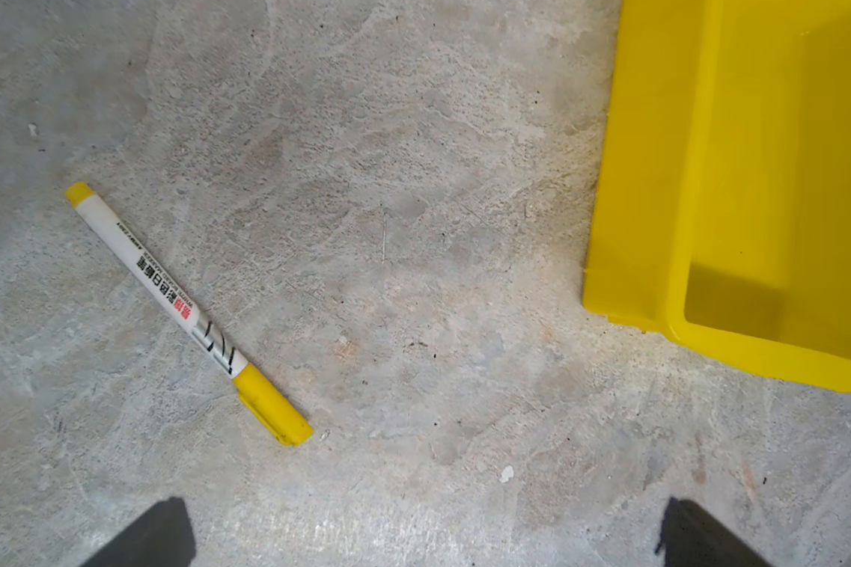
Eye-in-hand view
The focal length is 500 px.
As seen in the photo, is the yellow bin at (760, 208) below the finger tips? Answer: no
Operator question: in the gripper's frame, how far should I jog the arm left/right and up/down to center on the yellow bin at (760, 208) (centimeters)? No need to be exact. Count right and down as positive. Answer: +23, +5
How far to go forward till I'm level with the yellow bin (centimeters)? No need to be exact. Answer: 25
